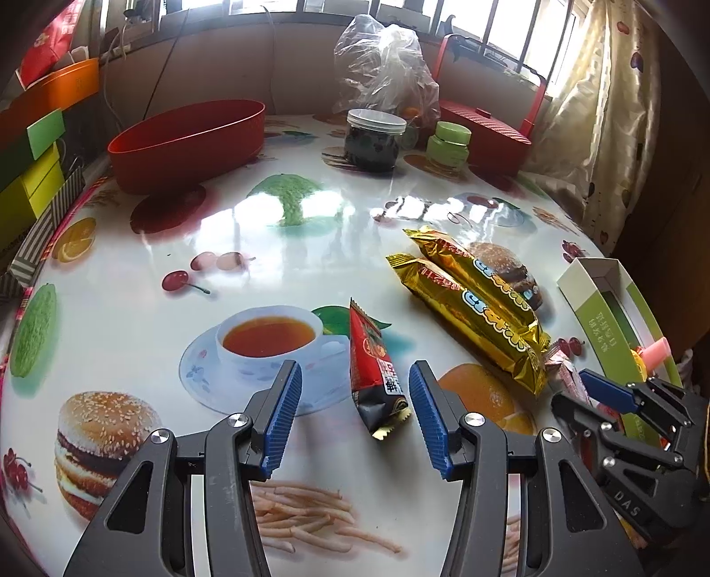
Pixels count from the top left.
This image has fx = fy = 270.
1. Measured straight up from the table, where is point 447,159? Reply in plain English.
It's 1.6cm up.
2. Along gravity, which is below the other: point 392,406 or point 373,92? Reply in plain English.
It's point 392,406.
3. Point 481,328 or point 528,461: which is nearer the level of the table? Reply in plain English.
It's point 481,328.
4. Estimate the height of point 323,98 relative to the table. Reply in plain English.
It's 3.0cm up.
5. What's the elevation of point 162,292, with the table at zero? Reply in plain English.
It's 0.0cm up.
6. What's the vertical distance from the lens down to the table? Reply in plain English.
The camera is at 13.5cm.
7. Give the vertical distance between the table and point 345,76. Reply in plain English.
Its height is 9.0cm.
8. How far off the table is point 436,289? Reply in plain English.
It's 1.8cm up.
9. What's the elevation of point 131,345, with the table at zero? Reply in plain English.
It's 0.0cm up.
